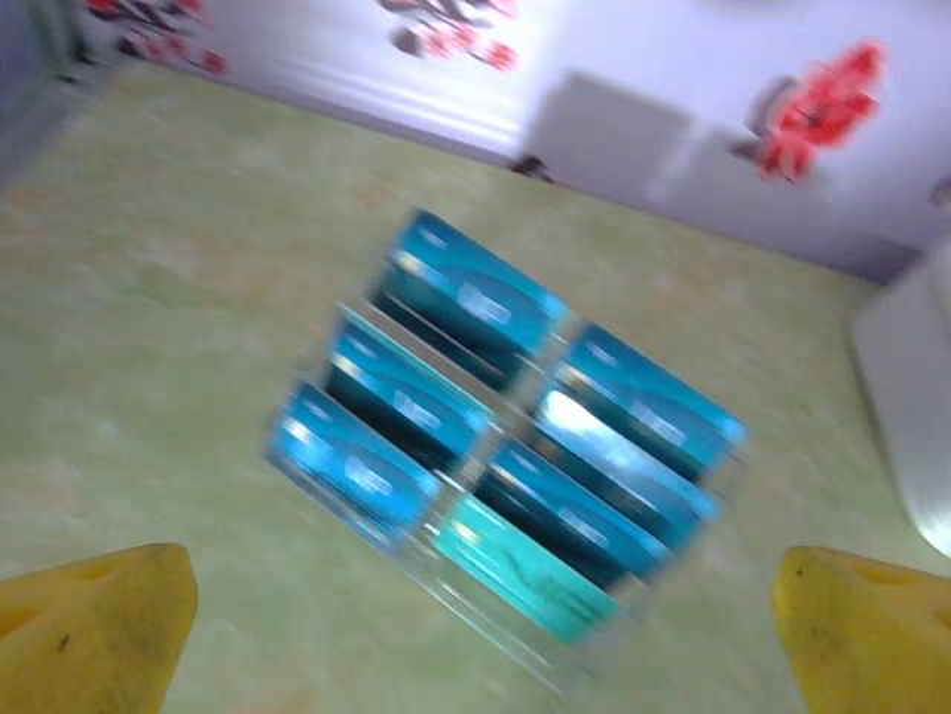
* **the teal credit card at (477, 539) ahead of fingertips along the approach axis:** 5.3 inches
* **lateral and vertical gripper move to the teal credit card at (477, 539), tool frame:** left 0.1 inches, then down 5.6 inches
